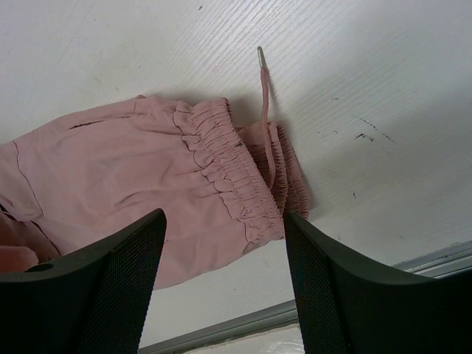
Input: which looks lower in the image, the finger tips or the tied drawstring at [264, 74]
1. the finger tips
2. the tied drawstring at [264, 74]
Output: 1
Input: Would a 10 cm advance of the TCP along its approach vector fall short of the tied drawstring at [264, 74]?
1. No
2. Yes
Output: 2
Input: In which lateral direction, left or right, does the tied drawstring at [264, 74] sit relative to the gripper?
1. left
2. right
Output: 2
